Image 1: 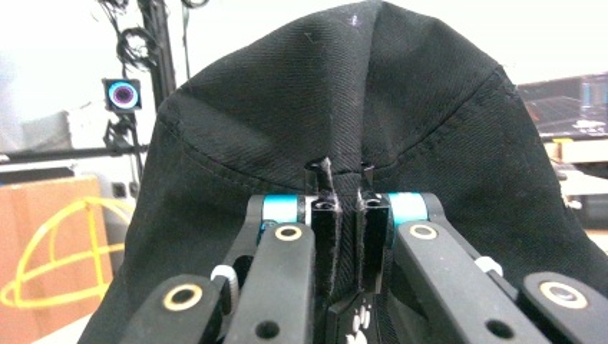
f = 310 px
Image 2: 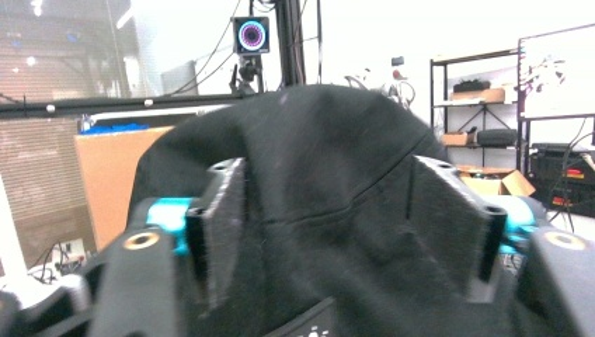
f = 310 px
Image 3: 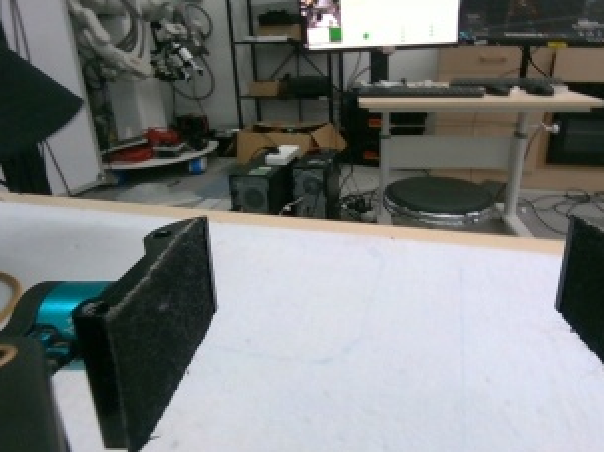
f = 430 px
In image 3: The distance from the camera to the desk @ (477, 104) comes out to 1.38 m.
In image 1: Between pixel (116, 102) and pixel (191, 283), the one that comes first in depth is pixel (191, 283).
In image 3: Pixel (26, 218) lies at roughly 0.57 m from the camera.
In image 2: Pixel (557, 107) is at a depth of 1.32 m.
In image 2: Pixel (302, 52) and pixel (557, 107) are 1.14 m apart.
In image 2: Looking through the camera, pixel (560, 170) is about 2.20 m away.
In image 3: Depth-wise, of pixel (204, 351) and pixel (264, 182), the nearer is pixel (204, 351).
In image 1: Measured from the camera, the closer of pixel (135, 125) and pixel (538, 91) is pixel (135, 125).
